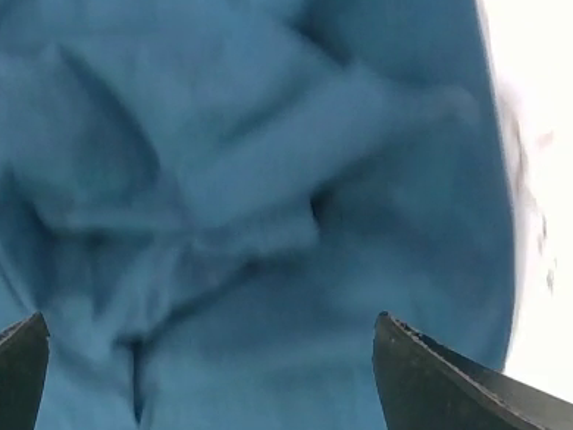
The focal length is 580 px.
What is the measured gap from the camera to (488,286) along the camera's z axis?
0.617 ft

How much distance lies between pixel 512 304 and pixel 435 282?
0.02m

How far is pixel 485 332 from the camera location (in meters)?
0.19

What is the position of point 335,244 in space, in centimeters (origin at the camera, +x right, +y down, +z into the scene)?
(1.6, 1.0, 19.8)

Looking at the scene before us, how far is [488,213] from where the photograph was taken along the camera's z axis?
189 millimetres

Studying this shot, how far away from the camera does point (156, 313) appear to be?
0.20 meters

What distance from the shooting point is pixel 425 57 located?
0.19 meters

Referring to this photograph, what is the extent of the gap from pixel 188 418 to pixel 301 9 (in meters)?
0.15

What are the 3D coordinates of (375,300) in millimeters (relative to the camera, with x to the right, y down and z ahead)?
(29, 29, 195)

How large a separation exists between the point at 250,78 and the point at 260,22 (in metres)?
0.02

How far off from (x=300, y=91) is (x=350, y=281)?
6.4cm

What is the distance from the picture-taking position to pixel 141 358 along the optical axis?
0.22m

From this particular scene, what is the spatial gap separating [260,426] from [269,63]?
129mm

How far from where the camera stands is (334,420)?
0.670 feet

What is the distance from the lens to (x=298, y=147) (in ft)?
0.61

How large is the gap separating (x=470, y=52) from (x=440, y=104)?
2.1 centimetres

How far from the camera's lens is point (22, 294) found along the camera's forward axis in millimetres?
189

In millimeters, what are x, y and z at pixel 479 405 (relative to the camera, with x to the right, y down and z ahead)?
(30, 30, 93)
